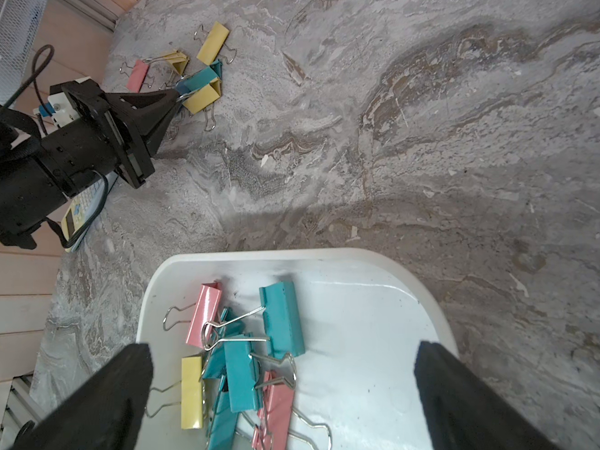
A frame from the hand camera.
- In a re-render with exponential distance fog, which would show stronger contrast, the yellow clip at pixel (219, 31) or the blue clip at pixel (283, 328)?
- the blue clip
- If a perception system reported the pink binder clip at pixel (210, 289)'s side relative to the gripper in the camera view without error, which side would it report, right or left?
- left
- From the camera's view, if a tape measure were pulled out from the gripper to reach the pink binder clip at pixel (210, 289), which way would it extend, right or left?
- left
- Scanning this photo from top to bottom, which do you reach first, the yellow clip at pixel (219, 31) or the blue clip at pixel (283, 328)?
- the yellow clip
